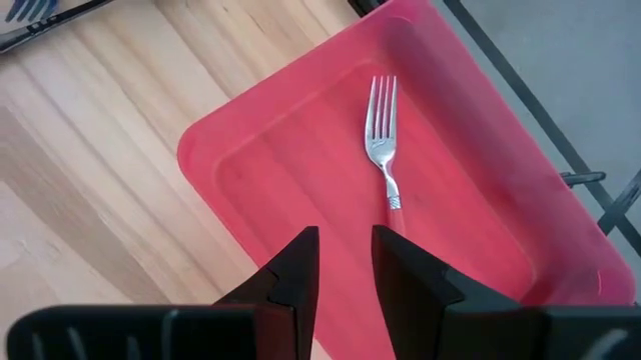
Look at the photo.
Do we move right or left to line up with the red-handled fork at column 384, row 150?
right
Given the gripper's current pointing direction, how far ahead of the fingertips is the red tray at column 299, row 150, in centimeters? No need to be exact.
14 cm
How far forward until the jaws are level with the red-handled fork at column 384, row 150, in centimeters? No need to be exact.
15 cm
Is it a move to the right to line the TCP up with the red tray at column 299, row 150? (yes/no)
no
